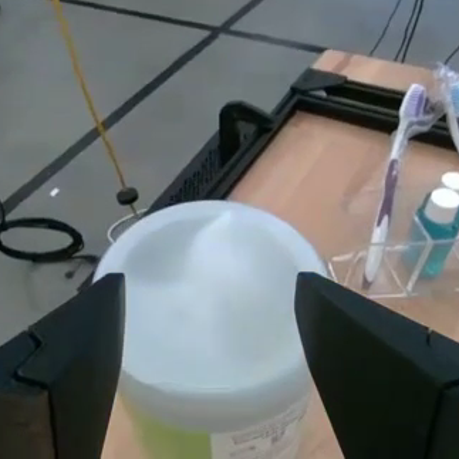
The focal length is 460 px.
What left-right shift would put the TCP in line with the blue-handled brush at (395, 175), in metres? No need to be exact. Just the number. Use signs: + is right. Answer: 0.19
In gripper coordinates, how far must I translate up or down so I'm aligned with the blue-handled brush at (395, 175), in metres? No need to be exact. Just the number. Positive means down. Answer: 0.05
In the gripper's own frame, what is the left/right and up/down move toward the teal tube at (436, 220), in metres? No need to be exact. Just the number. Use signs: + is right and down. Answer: (0.21, 0.08)
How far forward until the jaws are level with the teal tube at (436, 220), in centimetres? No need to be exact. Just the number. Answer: 26
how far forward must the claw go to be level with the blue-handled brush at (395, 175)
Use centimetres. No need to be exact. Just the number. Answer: 29
